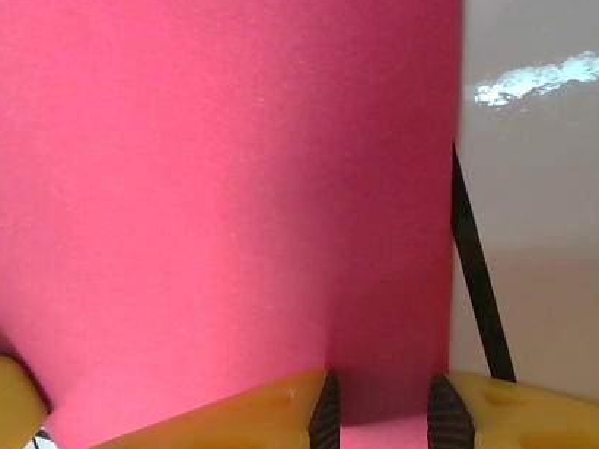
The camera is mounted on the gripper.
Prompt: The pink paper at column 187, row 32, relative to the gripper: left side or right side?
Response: left

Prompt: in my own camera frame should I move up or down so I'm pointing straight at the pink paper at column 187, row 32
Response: up

